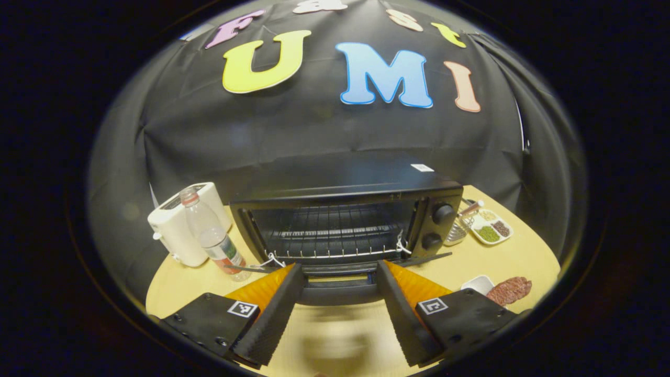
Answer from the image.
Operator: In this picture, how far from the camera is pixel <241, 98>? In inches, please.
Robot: 16.1 inches
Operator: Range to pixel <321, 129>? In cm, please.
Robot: 49.8 centimeters
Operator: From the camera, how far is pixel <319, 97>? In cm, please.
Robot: 45.0 centimeters
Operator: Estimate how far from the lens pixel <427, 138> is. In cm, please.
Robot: 52.6 centimeters
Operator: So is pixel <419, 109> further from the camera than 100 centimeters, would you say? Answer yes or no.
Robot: no
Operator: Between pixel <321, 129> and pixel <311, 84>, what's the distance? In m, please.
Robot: 0.180 meters
